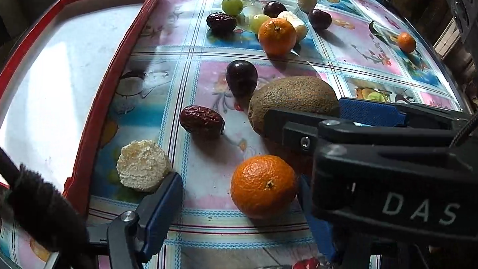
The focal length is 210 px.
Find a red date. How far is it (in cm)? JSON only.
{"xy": [203, 121], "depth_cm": 12.5}
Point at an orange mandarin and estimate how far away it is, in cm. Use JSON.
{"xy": [264, 186], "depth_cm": 9.5}
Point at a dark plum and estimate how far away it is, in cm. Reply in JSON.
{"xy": [241, 77], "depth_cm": 14.6}
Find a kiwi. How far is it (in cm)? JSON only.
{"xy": [293, 99], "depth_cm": 11.9}
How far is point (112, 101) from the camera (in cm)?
14.7
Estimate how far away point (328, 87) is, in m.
0.125
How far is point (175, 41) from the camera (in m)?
0.192
